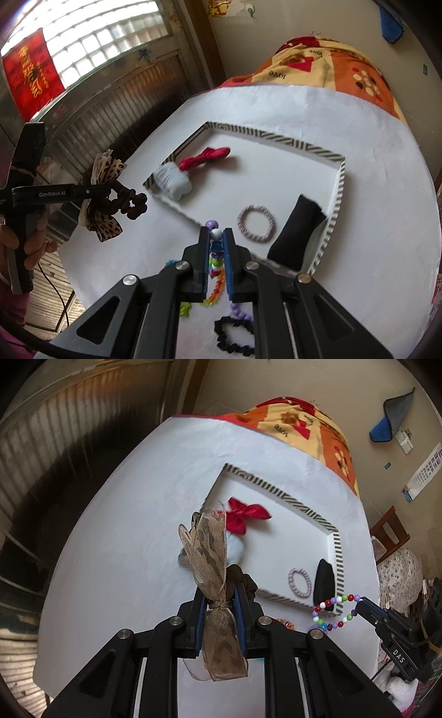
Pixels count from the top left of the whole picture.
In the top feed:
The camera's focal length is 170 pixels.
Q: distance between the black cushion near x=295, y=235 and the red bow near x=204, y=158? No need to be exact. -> around 9 in
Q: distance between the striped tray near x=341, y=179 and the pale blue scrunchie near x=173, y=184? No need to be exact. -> around 12 in
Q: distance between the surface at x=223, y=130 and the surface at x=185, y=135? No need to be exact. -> around 5 in
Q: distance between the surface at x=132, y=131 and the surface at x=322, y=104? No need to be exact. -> around 24 in
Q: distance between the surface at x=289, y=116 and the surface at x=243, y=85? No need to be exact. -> around 7 in
